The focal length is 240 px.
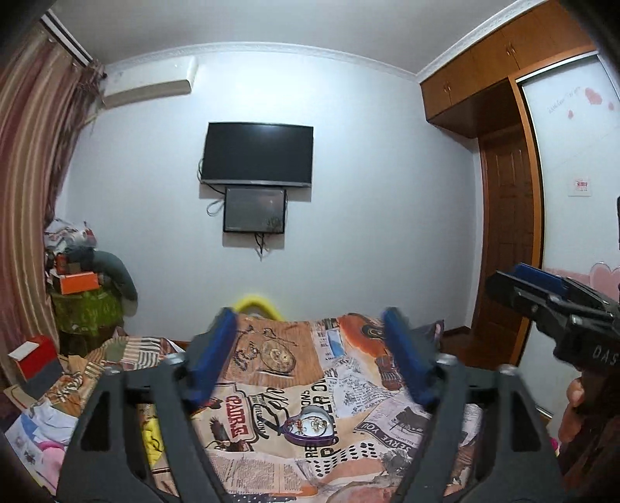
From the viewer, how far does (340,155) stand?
1624mm

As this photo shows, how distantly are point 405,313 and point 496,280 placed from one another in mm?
1954

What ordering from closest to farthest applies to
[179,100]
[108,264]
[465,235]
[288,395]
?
[288,395] → [108,264] → [179,100] → [465,235]

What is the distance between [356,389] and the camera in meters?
0.53

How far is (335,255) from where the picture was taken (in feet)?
5.49

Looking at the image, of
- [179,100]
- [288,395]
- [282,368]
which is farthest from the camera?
[179,100]

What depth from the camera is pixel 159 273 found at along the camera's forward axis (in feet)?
4.65

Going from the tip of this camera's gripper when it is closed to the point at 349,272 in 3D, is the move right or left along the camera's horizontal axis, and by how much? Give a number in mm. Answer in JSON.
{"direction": "right", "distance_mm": 283}

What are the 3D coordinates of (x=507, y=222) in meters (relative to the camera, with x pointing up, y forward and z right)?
(0.238, 1.556, 1.737)

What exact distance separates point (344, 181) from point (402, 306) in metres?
1.10

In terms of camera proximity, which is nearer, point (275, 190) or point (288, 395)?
point (288, 395)

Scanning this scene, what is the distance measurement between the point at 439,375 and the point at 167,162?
1795 mm

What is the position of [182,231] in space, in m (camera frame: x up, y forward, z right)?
(0.122, 1.438, -0.864)

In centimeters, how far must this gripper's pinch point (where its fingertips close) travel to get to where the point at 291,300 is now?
154.4

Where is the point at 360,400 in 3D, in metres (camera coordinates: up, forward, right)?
(-0.362, 0.477, 0.120)

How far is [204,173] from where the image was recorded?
4.518 feet

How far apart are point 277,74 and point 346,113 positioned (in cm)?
63.5

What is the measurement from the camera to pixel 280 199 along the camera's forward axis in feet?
4.88

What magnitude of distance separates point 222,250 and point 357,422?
1.35m

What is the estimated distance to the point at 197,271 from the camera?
4.861 ft

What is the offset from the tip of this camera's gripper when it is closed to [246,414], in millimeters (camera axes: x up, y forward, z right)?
(-315, 272, -135)

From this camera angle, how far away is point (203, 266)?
1487 millimetres

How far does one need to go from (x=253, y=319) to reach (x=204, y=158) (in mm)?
1096

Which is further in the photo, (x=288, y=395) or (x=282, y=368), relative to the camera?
(x=282, y=368)

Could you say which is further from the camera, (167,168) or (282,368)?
(167,168)

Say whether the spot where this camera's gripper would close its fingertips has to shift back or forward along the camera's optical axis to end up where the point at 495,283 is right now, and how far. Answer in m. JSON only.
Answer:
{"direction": "back", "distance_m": 0.024}

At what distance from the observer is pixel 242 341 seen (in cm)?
71.9
